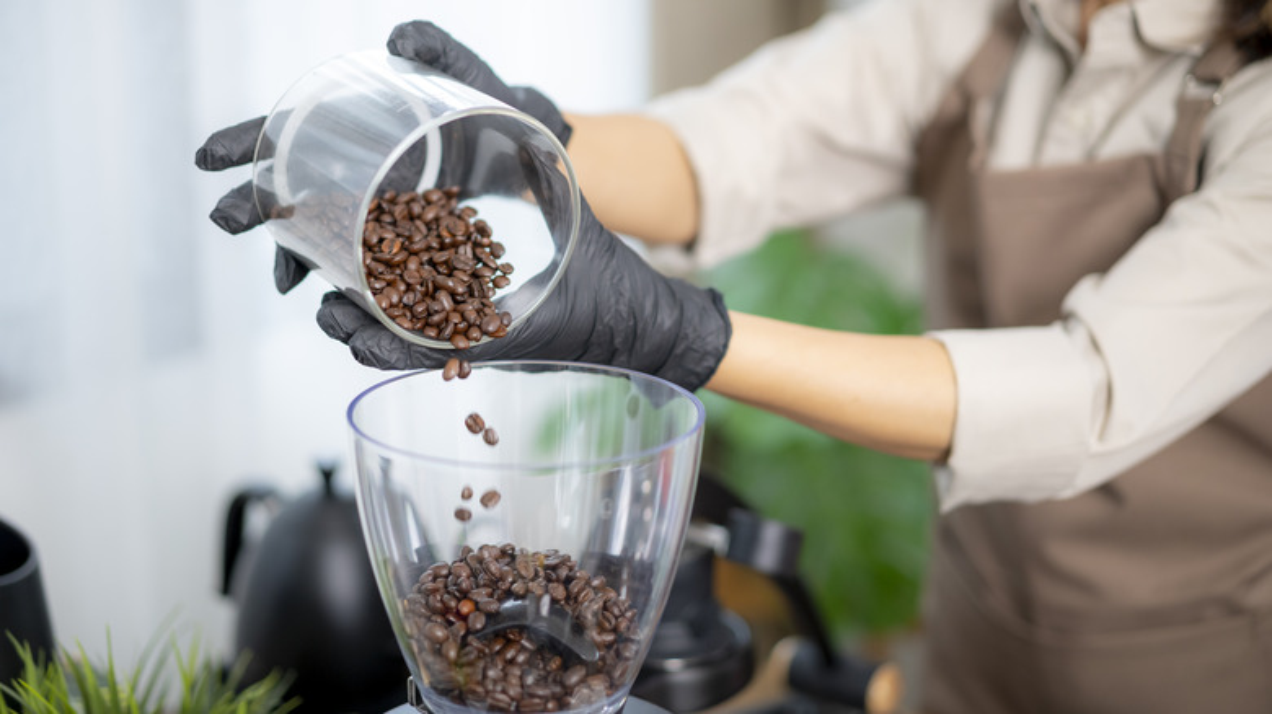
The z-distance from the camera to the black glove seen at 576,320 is 81.3 centimetres.
